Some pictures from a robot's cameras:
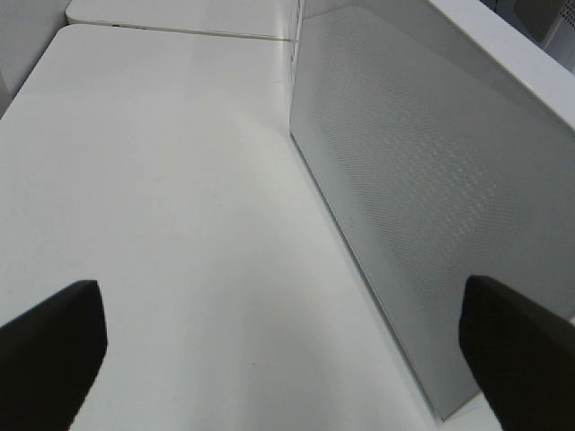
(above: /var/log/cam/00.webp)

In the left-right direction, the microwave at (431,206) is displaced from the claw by 10 centimeters to the right.
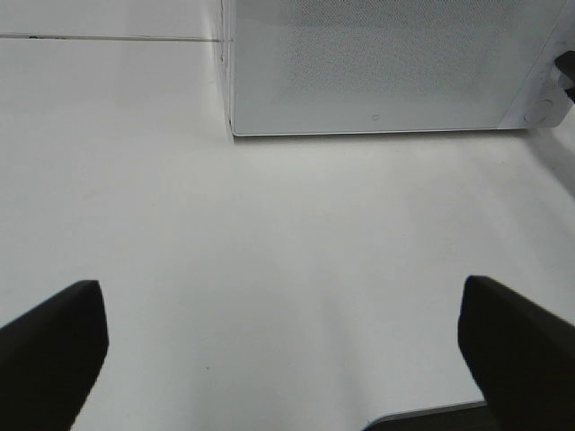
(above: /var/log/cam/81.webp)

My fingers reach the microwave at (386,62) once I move 11 centimeters to the right, 4 centimeters up and 38 centimeters forward.
